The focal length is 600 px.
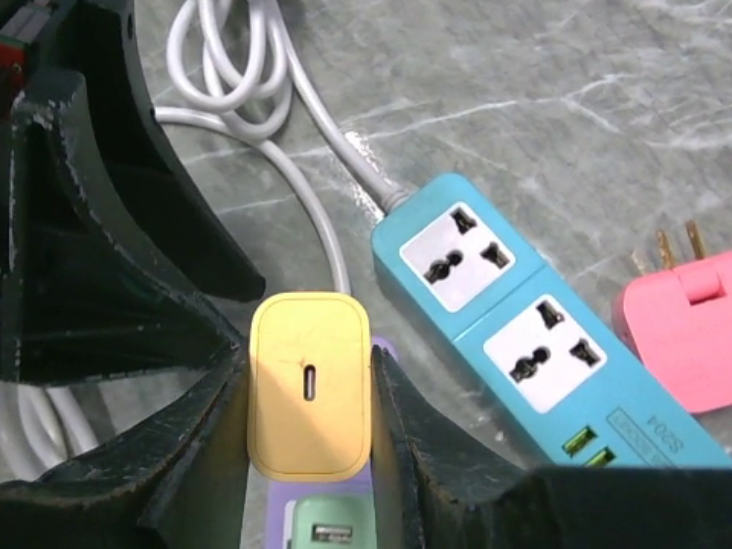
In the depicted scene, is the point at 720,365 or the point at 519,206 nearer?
the point at 720,365

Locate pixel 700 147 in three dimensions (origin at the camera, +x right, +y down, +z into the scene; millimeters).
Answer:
(148, -56, 273)

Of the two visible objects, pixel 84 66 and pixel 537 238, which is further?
pixel 537 238

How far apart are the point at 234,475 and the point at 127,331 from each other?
85mm

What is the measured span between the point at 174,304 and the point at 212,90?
123 millimetres

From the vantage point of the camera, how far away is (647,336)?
24.0cm

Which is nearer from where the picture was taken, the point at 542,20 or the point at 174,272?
the point at 174,272

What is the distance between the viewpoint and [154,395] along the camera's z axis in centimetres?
26.7

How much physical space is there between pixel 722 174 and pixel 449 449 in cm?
24.2

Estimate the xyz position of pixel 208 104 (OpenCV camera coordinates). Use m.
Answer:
(-0.069, -0.074, 0.258)

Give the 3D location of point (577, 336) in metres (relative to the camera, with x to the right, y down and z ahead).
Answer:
(0.079, 0.023, 0.228)

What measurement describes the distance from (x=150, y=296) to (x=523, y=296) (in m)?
0.137

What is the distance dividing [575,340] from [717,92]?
14.3 cm

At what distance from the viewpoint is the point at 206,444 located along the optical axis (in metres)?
0.095

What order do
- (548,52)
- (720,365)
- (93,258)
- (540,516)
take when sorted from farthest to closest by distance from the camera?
(548,52) > (720,365) > (93,258) > (540,516)

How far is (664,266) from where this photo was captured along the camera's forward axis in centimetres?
26.0

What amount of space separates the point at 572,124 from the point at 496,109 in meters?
0.035

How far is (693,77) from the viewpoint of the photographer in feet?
0.923

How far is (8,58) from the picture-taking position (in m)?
0.140

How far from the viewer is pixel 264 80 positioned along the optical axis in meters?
0.288

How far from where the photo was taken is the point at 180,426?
3.69 inches

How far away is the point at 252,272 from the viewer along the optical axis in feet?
0.784

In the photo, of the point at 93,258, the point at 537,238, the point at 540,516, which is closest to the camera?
the point at 540,516
